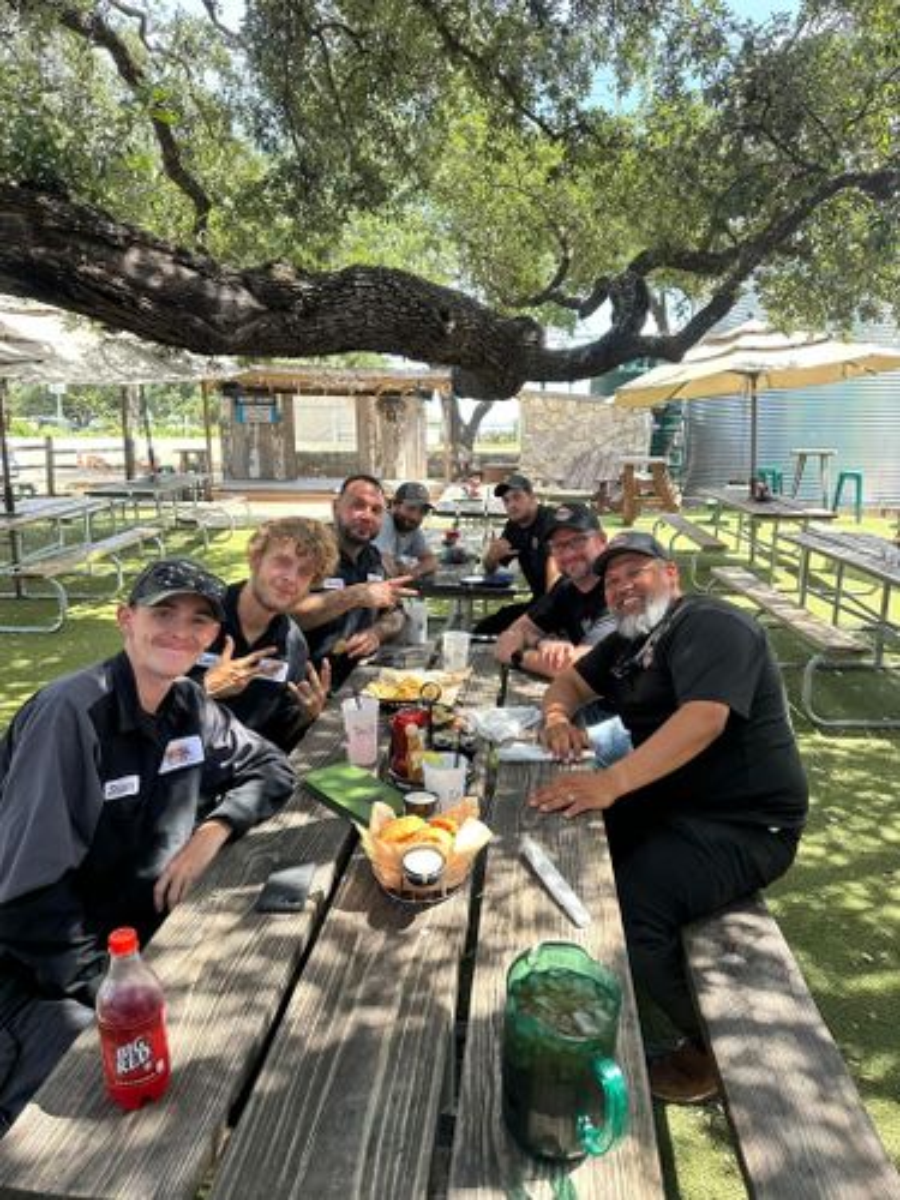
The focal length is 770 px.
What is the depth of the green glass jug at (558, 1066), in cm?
122.0
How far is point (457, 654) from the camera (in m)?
3.80
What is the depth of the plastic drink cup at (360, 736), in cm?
264.1
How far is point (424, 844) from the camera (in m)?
1.89
